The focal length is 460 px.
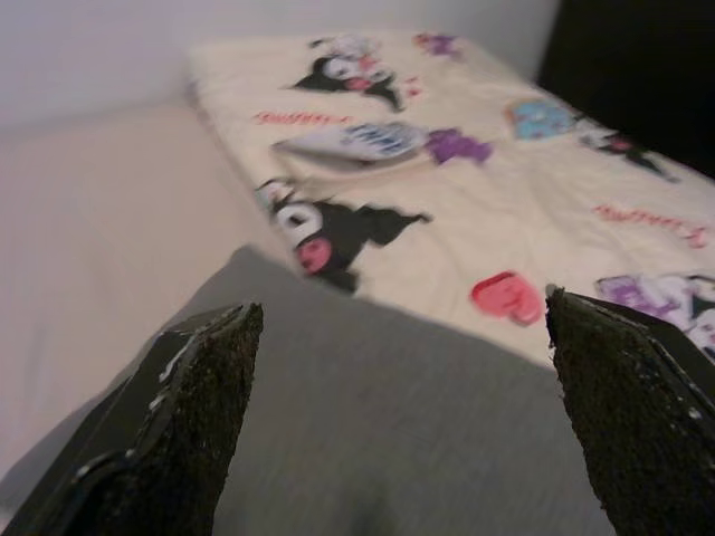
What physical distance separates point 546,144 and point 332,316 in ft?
1.93

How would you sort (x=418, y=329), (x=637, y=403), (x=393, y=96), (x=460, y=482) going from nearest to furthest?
(x=637, y=403)
(x=460, y=482)
(x=418, y=329)
(x=393, y=96)

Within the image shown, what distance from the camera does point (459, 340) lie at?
0.34m

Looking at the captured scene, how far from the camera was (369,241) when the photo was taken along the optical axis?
0.55 metres

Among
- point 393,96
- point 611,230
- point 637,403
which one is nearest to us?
point 637,403

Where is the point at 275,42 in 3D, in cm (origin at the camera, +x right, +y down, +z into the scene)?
(-17.1, -44.1, 88.1)

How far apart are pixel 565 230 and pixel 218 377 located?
1.891 ft

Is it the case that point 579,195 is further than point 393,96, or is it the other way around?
point 393,96

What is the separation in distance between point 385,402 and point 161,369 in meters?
0.25

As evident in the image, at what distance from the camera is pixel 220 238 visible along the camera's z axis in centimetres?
58.4

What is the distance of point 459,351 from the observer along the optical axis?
0.33m

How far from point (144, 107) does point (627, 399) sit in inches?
37.33

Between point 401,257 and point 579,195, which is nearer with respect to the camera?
point 401,257

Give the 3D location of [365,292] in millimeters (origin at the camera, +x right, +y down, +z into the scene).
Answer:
(3, 25, 495)

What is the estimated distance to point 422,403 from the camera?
11.87 inches

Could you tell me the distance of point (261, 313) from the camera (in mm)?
110

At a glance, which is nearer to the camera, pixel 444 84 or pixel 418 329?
pixel 418 329

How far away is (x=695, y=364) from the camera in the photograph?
2.67 inches

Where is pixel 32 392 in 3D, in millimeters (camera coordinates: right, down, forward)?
(-305, 114, 417)

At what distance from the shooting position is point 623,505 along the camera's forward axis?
7.5cm

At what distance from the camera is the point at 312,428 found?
0.29 m

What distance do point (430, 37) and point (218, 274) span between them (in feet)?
2.72

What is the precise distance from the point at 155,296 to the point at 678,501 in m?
0.53
